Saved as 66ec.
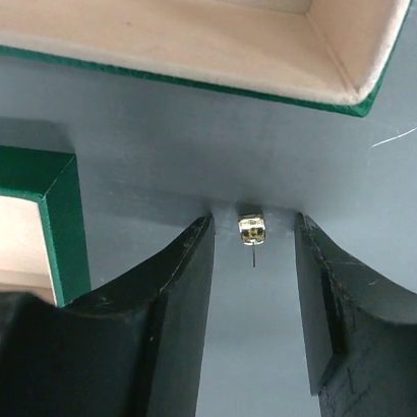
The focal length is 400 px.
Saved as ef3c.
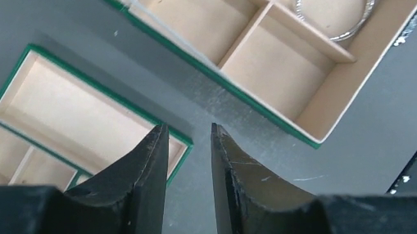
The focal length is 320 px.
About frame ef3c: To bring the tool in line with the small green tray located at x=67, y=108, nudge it left.
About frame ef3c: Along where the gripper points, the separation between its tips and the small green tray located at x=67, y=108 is 8.3 cm.
